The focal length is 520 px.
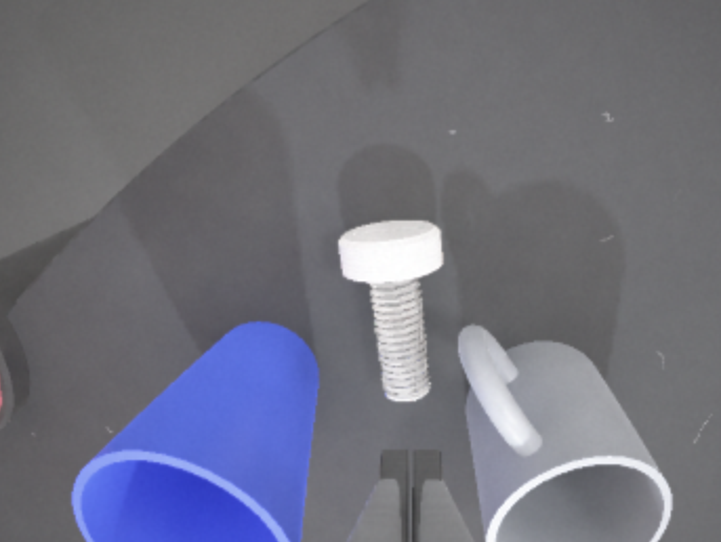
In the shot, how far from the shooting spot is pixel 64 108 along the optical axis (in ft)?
3.207

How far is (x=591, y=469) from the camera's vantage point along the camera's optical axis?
207 millimetres

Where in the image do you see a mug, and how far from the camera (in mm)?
(574, 431), 154 mm

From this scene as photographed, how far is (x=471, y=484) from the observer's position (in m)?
0.247

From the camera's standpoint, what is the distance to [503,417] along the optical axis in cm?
15.0

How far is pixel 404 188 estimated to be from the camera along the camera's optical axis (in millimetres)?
206

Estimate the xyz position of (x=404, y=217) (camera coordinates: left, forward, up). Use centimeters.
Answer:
(-1.8, 21.0, 2.2)

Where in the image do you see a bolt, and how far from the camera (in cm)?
(396,297), 19.1 cm

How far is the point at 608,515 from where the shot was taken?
0.586ft

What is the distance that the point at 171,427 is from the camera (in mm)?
134

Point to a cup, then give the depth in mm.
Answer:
[230, 444], 135 mm

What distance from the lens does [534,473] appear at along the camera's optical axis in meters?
0.145

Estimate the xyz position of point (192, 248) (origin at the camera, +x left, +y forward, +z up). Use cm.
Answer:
(7.4, 22.3, 1.1)
